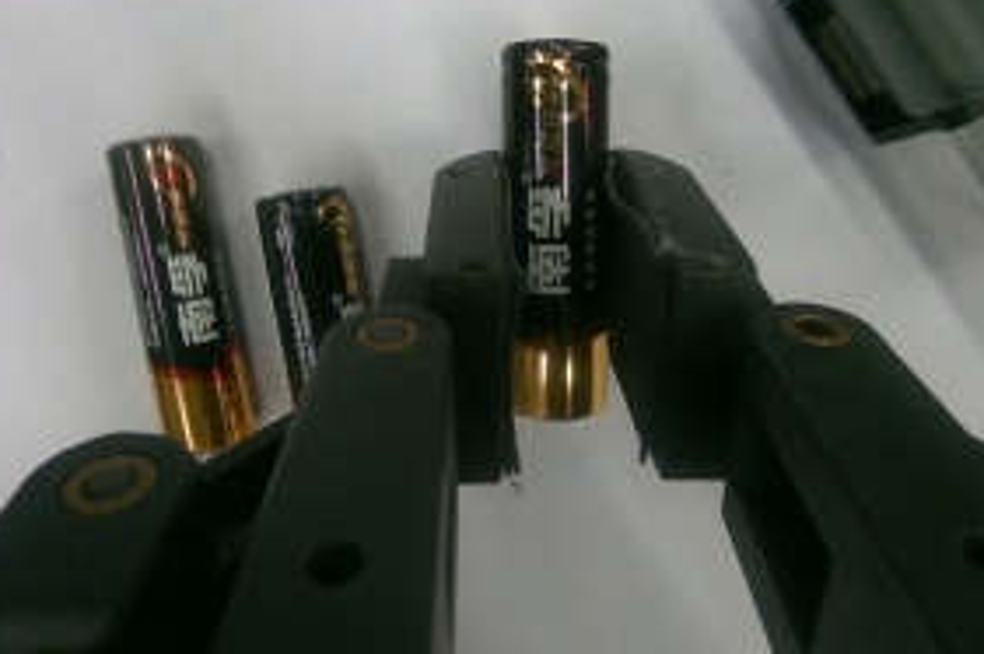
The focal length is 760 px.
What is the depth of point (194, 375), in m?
0.114
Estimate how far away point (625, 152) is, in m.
0.099
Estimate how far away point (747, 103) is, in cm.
11.8
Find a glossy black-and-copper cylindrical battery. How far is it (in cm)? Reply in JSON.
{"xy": [555, 68], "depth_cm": 9.1}
